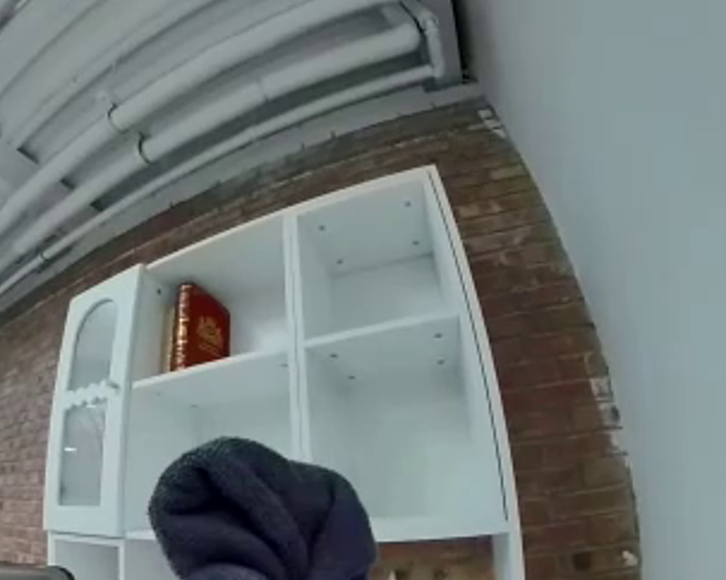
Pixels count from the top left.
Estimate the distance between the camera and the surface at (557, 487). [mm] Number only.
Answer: 649
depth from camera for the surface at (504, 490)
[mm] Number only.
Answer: 425
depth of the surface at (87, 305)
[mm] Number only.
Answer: 835
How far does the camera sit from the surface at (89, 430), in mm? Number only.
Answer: 629
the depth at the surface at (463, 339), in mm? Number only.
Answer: 581
